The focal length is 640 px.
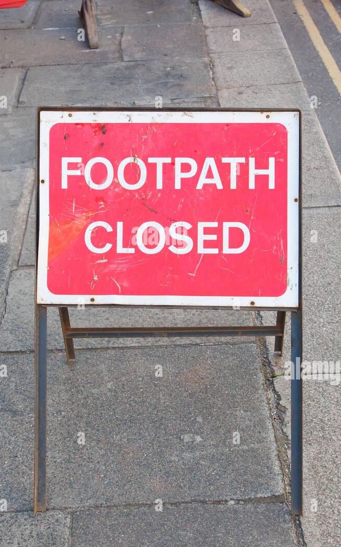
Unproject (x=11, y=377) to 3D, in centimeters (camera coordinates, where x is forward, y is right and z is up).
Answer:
(339, -84, -55)

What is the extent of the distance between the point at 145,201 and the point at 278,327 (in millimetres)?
918

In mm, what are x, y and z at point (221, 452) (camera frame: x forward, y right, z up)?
(2992, 234, -826)

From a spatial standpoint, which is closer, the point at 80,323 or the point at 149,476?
the point at 149,476

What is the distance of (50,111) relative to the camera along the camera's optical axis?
267cm

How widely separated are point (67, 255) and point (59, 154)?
0.42 metres

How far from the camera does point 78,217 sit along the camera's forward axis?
268 cm

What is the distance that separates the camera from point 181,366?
3445 mm

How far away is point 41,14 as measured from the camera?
787 centimetres

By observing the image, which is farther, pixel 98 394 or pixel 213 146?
pixel 98 394

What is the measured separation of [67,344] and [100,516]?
0.93m

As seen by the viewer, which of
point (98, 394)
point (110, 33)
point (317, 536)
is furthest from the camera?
point (110, 33)

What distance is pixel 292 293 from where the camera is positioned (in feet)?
8.71

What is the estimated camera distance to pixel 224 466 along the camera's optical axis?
9.59 feet

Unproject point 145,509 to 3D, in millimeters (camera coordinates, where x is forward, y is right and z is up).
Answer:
(2761, -109, -1008)

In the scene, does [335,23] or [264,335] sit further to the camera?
[335,23]

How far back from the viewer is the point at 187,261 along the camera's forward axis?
268 centimetres

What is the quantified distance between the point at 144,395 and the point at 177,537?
0.80m

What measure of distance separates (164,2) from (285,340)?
5.83m

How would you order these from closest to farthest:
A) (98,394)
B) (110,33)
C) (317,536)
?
(317,536) → (98,394) → (110,33)

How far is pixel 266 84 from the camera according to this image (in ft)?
19.9

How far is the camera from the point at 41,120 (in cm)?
267

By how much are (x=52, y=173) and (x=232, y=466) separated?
153 cm
